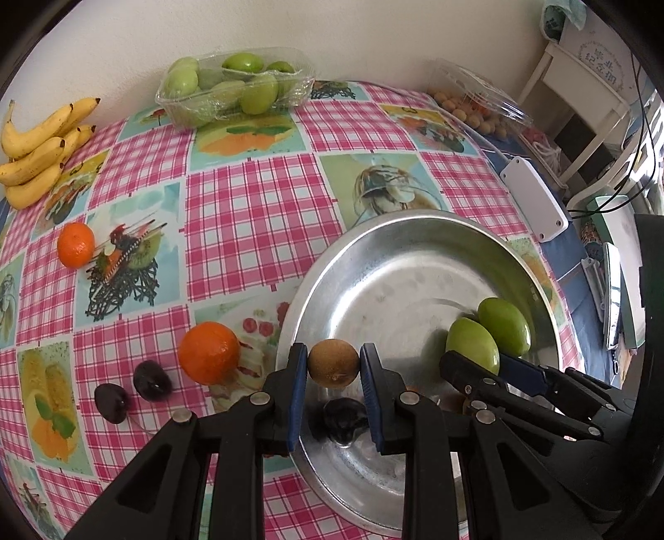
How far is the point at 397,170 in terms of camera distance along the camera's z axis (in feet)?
0.768

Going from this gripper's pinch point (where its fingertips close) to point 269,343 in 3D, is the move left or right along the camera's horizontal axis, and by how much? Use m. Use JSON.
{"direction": "left", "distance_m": 0.038}

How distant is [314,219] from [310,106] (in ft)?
0.633

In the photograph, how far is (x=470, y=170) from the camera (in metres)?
0.264

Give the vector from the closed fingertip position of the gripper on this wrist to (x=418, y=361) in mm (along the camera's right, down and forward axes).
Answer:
(62, 18, 36)

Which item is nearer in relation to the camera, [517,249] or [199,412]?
[199,412]

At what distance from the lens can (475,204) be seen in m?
0.240

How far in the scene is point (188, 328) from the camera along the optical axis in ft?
0.492

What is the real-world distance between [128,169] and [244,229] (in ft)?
0.571

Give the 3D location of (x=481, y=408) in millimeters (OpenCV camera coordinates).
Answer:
(54, 44, 72)

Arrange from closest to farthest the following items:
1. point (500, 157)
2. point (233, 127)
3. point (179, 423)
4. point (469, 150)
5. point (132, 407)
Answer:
1. point (179, 423)
2. point (132, 407)
3. point (233, 127)
4. point (469, 150)
5. point (500, 157)

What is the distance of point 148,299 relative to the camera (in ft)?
0.493

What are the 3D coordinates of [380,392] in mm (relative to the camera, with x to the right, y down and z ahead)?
(18, 38, 84)

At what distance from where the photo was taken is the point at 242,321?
0.158 metres

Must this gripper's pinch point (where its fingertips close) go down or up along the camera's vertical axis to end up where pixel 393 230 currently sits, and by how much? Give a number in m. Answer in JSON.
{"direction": "up", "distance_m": 0.073}

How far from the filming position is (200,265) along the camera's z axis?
0.167m

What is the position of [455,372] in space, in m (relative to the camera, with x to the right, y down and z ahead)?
(0.073, 0.051, 0.132)

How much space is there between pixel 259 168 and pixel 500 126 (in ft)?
1.452

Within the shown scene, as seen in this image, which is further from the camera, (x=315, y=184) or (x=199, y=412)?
(x=315, y=184)

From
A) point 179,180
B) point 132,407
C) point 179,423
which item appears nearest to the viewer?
point 179,423

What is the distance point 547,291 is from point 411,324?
0.648 ft

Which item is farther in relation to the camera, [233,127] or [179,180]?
[233,127]

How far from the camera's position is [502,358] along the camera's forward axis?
0.142 m

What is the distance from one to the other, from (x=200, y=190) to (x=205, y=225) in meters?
0.041

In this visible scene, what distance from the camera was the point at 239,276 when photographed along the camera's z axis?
0.169 meters

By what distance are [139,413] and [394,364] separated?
0.182m

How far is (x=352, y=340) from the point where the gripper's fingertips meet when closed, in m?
0.036
